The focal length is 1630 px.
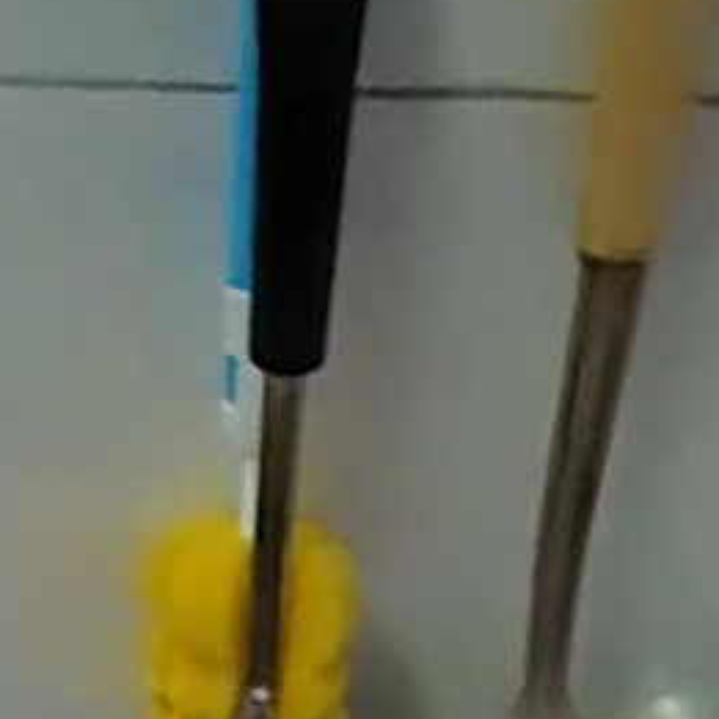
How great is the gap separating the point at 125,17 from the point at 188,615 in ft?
0.696

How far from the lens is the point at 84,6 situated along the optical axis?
0.529 meters

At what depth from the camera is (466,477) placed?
506mm

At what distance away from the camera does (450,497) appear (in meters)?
0.507

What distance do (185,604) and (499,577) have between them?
0.123 meters

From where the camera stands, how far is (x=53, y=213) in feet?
1.544

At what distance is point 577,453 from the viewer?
0.429 metres

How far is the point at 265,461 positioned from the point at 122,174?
0.314 feet

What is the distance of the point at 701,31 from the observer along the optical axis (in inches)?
15.39

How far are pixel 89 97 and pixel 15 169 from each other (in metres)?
0.051

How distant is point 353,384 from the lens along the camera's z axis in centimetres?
45.8

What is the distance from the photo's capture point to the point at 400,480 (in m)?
0.490

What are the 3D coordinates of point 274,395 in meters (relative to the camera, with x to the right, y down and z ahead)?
(-0.021, 0.009, 0.394)

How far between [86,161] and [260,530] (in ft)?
0.362

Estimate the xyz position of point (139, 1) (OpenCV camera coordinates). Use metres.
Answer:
(-0.071, -0.114, 0.527)

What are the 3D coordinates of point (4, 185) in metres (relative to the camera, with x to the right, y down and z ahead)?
(-0.097, -0.047, 0.445)

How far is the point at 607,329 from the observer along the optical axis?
0.412 metres
